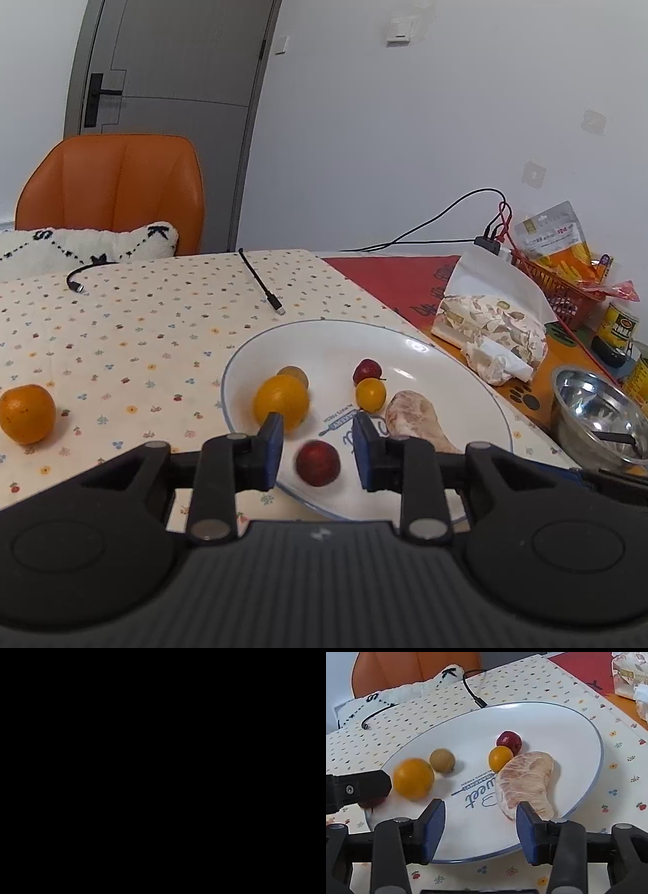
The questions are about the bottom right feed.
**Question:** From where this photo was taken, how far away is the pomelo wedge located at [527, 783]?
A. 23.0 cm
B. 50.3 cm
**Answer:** A

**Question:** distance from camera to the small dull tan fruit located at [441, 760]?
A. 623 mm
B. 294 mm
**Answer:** B

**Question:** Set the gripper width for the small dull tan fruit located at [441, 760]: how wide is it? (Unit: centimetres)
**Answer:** 2.7 cm.

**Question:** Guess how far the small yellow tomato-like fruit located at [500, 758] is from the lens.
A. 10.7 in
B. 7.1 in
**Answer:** A

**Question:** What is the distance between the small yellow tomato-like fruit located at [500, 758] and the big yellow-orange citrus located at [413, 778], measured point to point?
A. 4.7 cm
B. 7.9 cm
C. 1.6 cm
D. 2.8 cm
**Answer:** B

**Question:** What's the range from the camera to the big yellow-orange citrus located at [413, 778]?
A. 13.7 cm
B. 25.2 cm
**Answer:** B

